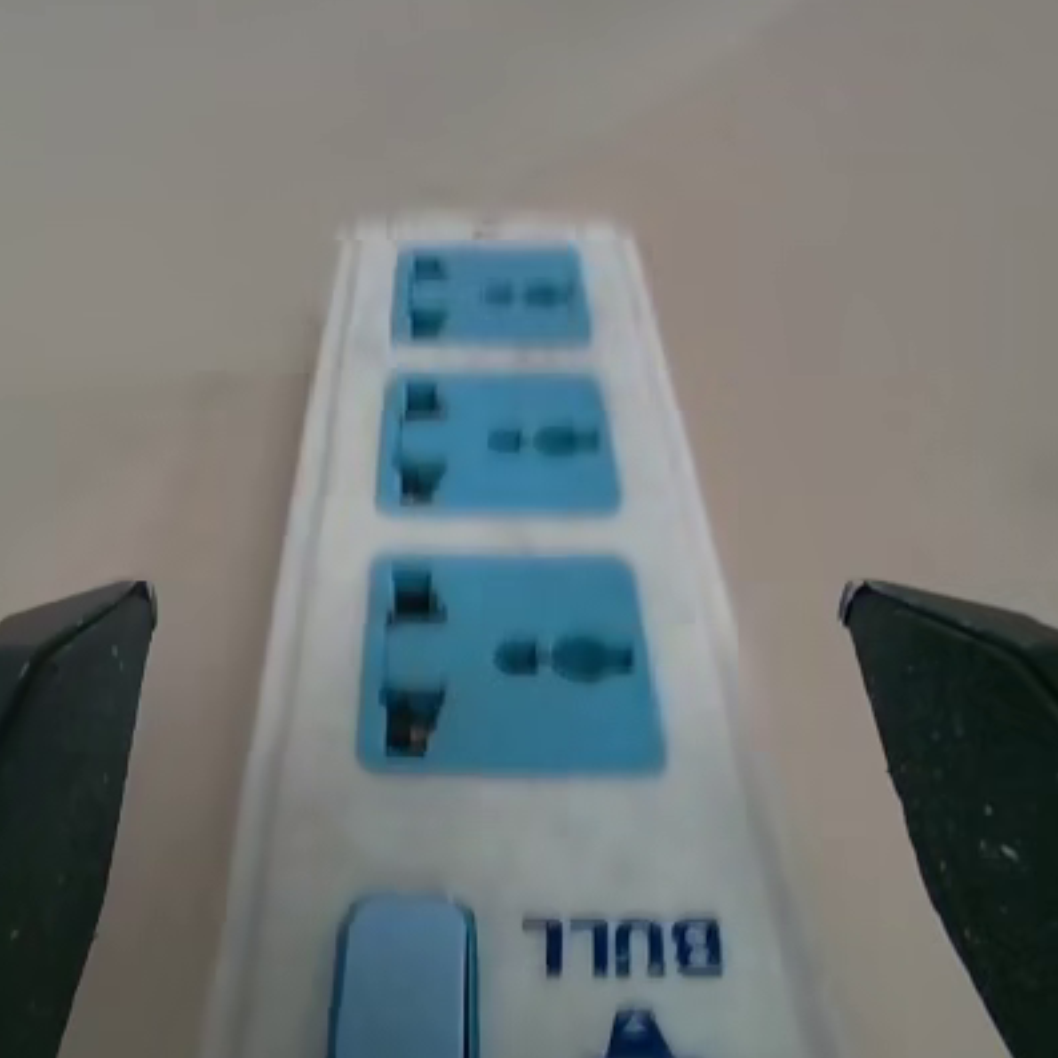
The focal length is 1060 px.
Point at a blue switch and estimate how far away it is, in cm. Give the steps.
Location: (406, 1043)
Edge pixels: (331, 1011), (475, 1011)
Apparent size = 475 - 331 = 144 px
True size ≈ 1.2 cm
Distance = focal length · true size / apparent size = 1060 · 1.2 / 144 = 8.8 cm
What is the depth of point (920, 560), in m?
0.19
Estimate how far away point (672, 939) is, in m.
0.10
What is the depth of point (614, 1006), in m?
0.09
